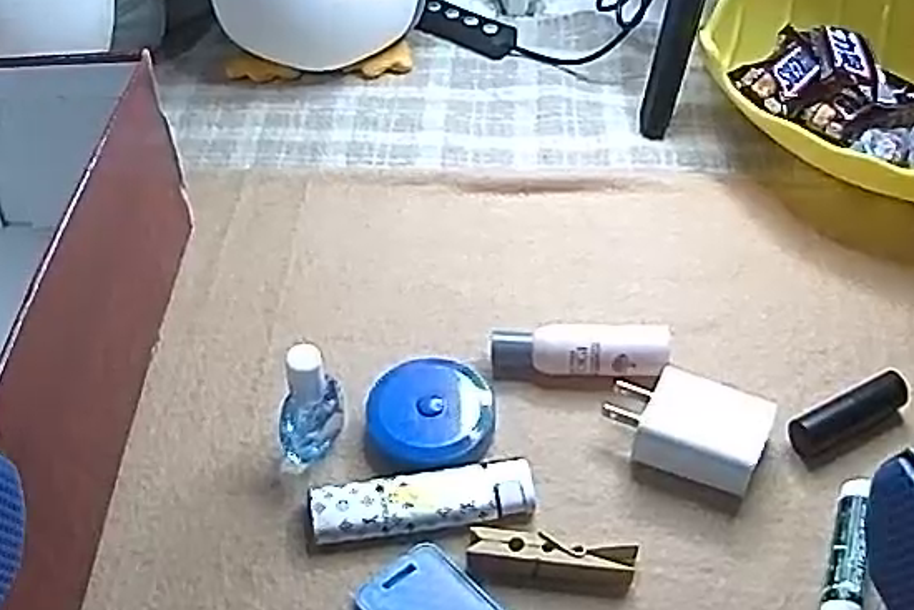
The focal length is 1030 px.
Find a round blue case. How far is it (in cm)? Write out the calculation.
Pixel: (429, 411)
Endpoints: (364, 415), (494, 415)
Size in the image = 494 - 364 = 130 px
True size ≈ 4.9 cm
Distance from the camera = focal length · true size / size in the image = 1030 · 4.9 / 130 = 38.8 cm
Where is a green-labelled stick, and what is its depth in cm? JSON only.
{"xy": [840, 569], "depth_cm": 31.7}
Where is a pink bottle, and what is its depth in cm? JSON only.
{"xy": [582, 353], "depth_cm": 39.7}
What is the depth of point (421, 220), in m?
0.483
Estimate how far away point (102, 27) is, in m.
0.550
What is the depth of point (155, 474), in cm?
37.6
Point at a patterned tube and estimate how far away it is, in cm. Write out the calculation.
Pixel: (421, 502)
Endpoints: (306, 522), (536, 488)
Size in the image = √((536 - 306)² + (522 - 488)²) = 232 px
True size ≈ 8.4 cm
Distance from the camera = focal length · true size / size in the image = 1030 · 8.4 / 232 = 37.3 cm
